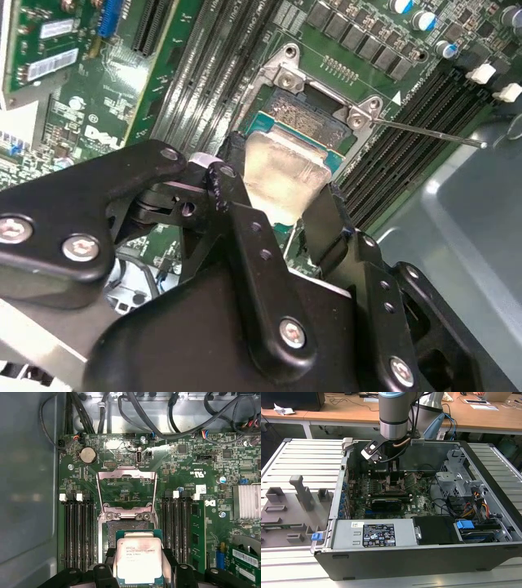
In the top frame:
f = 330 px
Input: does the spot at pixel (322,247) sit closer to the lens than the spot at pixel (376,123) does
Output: yes
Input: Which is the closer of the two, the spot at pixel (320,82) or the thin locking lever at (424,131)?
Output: the thin locking lever at (424,131)
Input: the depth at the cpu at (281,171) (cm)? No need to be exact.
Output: 15 cm
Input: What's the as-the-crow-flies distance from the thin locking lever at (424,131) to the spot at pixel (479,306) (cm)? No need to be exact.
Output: 9 cm
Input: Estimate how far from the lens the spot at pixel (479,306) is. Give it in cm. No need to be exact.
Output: 15 cm
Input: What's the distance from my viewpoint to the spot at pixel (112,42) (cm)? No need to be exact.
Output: 17 cm
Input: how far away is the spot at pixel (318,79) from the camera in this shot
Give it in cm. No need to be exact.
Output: 17 cm
